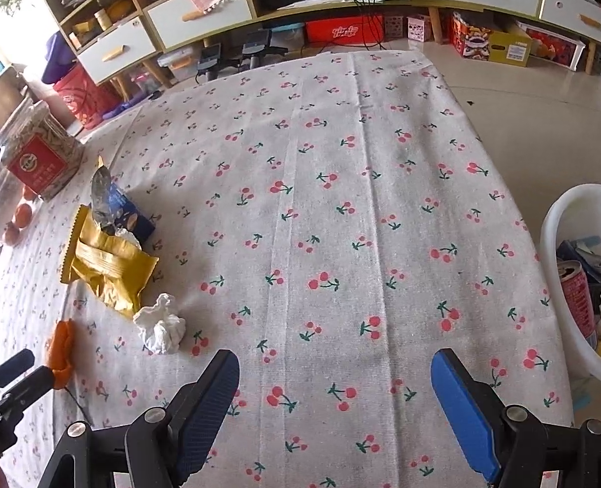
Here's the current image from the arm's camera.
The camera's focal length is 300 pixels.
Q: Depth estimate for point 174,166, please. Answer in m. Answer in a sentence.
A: Point 174,166 appears at a camera distance of 0.281 metres.
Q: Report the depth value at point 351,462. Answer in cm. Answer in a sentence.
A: The depth of point 351,462 is 12.9 centimetres.
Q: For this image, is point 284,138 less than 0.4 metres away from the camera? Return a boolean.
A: True
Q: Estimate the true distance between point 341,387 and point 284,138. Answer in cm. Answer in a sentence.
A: Point 341,387 and point 284,138 sit about 20.5 centimetres from each other.
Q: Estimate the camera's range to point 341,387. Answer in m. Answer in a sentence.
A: The depth of point 341,387 is 0.151 metres.
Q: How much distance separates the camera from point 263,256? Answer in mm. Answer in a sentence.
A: From the viewpoint of this photo, point 263,256 is 203 millimetres away.
